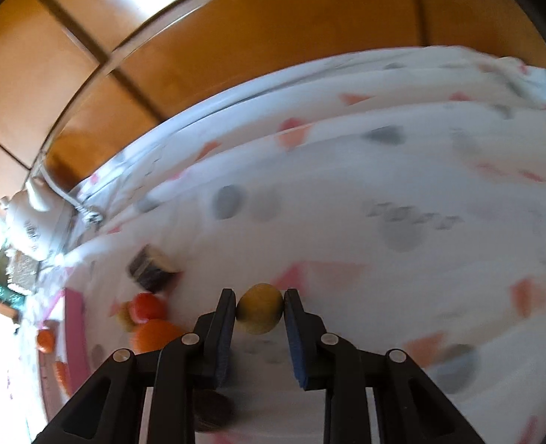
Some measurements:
Prompt: how far away is the surface at column 217, row 75 from the camera in this shot
Response: Approx. 23.6 centimetres.

Prompt: How long would a straight line from the surface at column 208, row 217 to the surface at column 119, row 117 be?
Response: Approx. 24.6 centimetres.

Prompt: camera to the surface at column 345, row 96 distance pls
Response: Approx. 19.6 centimetres.

Prompt: I'm trying to figure out how much farther back the surface at column 377, row 130 is than the surface at column 375, row 313. Any idea?
Response: Approx. 4.0 centimetres.

Prompt: Checking: how far is the surface at column 208, row 217 from my camera right now?
Response: Approx. 18.7 centimetres.

Prompt: What distance separates the surface at column 292, row 220 from the camera?
Response: Approx. 15.9 centimetres.

